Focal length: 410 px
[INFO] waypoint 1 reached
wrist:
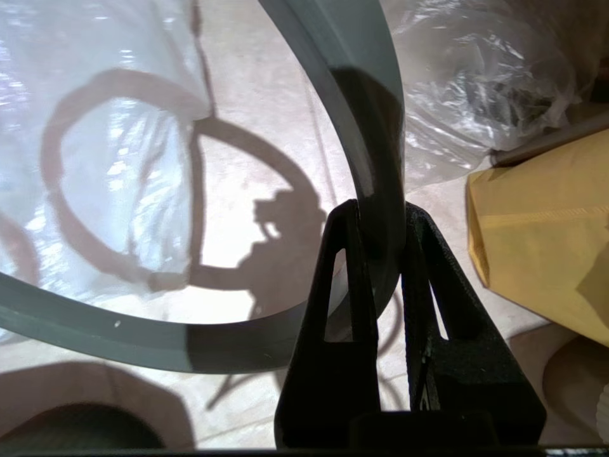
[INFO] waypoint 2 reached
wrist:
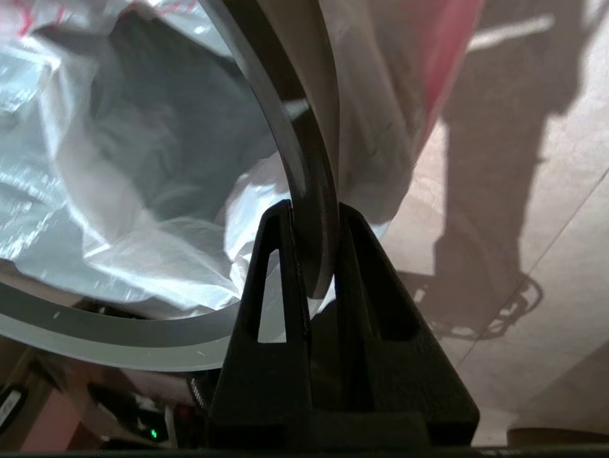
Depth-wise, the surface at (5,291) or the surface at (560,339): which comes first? surface at (5,291)
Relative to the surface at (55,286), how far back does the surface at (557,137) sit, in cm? 19.2
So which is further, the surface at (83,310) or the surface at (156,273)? surface at (83,310)
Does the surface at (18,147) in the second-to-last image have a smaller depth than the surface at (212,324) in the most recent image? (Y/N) N.
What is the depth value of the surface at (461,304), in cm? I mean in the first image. 9.0
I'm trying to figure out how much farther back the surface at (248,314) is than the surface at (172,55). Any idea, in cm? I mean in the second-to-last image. 8.9
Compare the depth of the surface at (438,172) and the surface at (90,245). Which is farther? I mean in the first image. surface at (438,172)
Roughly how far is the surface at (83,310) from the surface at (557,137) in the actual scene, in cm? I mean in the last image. 43.2
